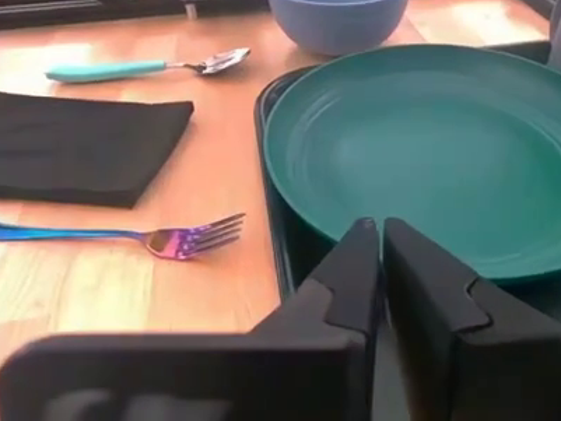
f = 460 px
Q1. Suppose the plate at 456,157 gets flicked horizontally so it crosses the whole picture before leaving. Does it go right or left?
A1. left

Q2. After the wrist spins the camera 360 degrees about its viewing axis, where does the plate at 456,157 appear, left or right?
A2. right

